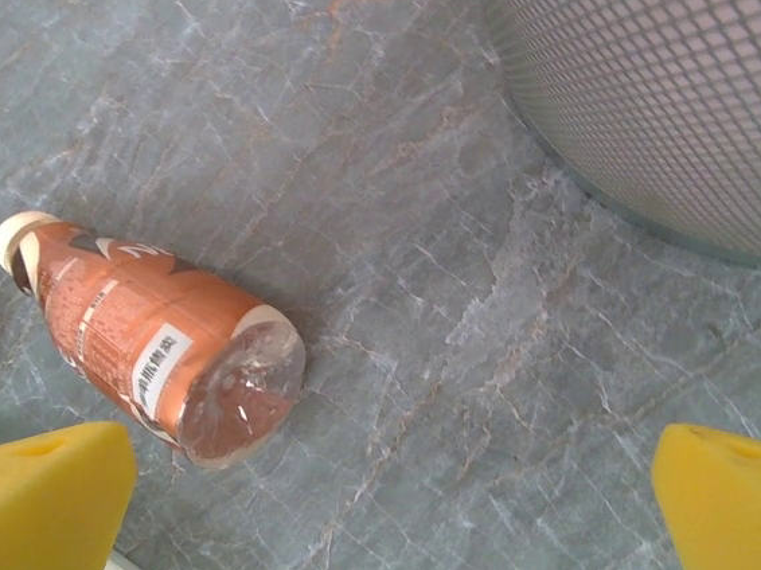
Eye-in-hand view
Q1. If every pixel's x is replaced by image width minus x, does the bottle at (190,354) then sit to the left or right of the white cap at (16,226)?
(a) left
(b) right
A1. (a) left

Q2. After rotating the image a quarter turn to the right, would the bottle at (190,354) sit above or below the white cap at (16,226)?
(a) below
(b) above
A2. (a) below

